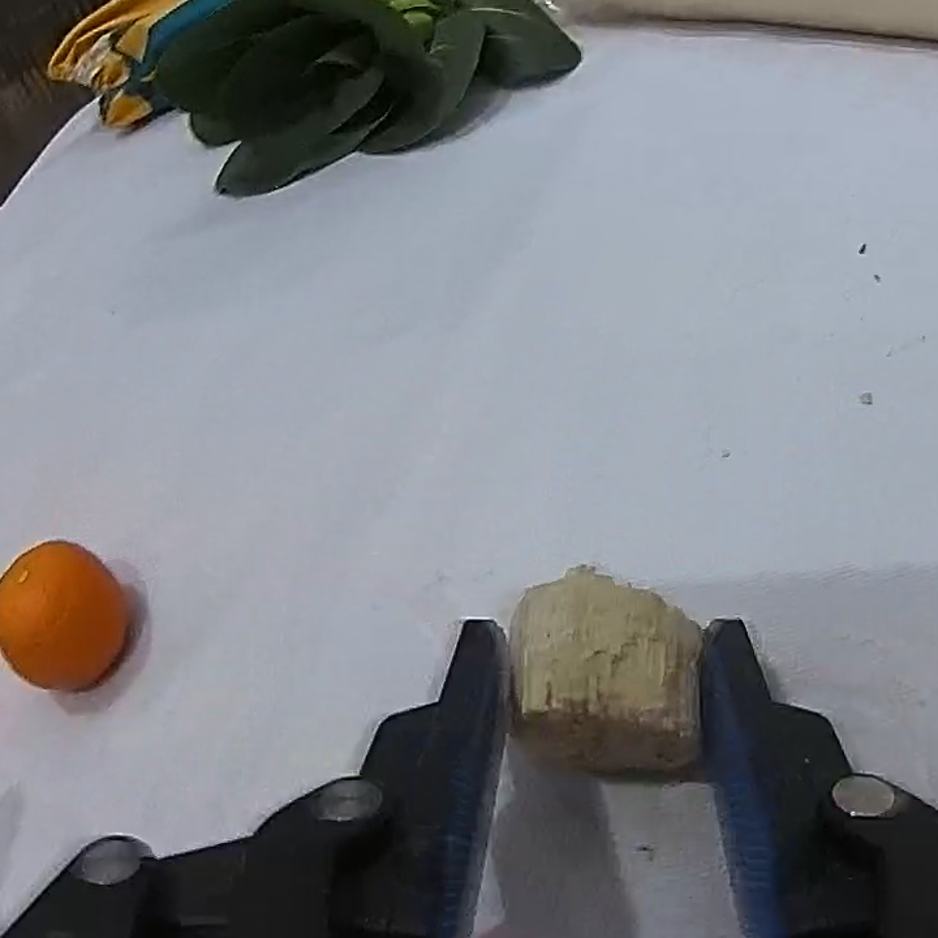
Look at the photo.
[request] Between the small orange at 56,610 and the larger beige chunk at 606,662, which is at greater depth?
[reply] The small orange.
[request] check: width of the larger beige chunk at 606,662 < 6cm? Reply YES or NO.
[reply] YES.
